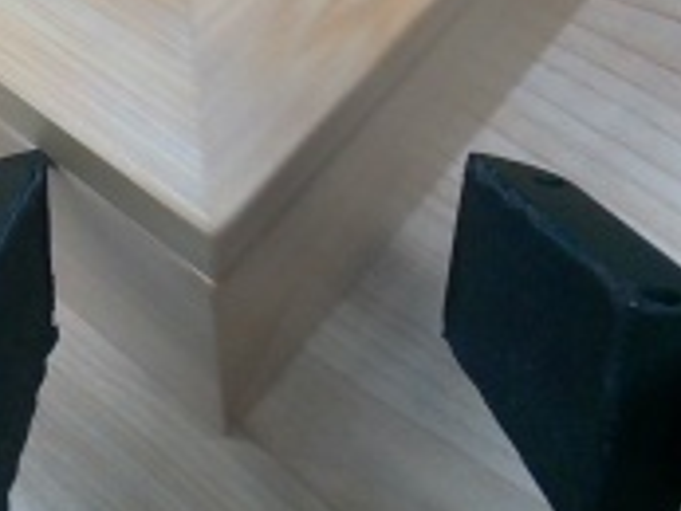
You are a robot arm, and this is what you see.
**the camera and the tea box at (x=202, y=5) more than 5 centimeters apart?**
yep

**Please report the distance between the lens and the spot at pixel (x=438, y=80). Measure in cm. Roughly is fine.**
~12 centimeters

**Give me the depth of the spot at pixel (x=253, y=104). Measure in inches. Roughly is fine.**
~3 inches

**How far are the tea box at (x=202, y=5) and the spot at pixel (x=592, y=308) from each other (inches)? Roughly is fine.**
~2 inches

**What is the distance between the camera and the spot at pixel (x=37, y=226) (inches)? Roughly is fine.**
~3 inches

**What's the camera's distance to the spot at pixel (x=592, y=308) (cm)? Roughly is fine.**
~8 centimeters

